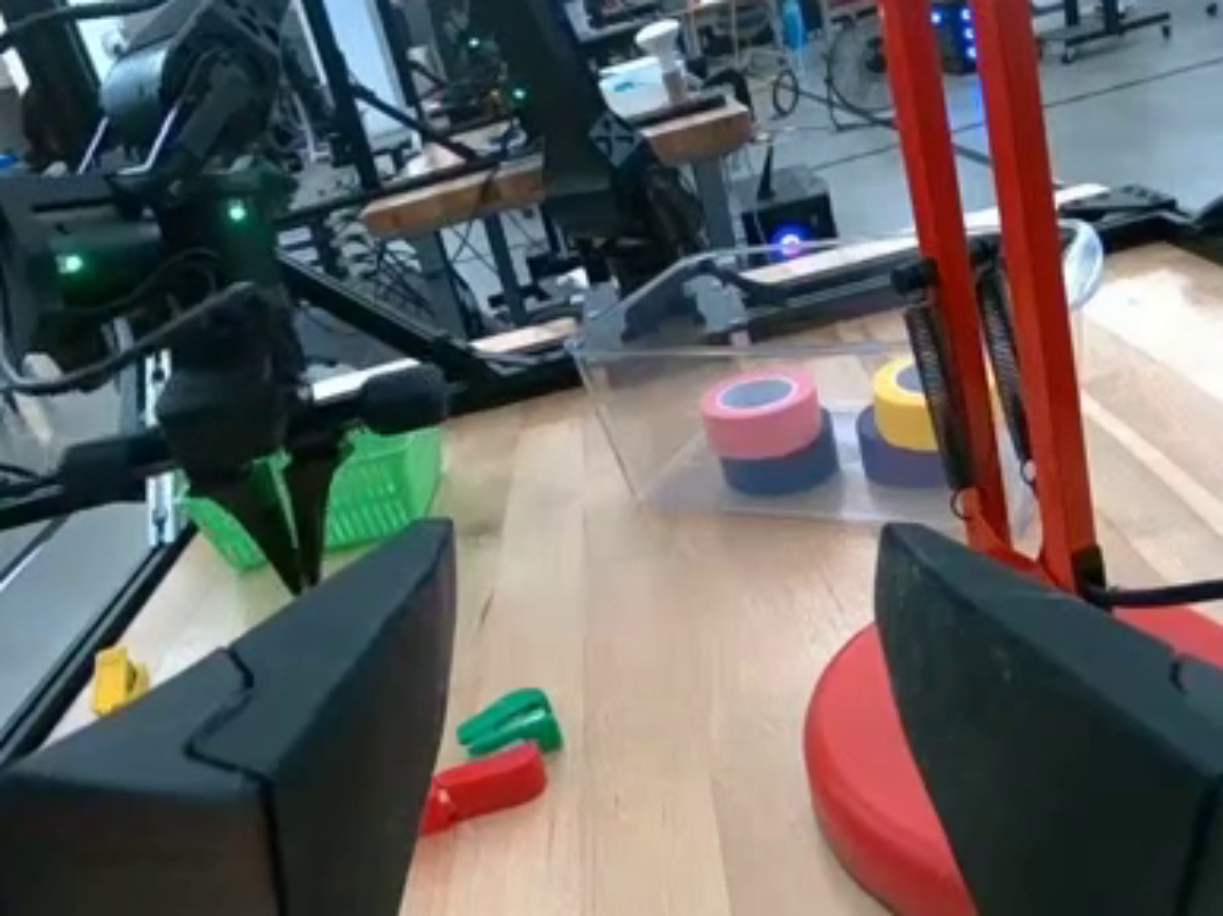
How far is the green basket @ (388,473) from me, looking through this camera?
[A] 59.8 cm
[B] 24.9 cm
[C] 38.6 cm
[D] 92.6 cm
A
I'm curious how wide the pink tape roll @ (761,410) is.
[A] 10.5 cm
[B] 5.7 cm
B
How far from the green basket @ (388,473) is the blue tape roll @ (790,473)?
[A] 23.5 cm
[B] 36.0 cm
A
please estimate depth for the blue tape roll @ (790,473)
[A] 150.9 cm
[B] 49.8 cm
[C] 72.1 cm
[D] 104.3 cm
B
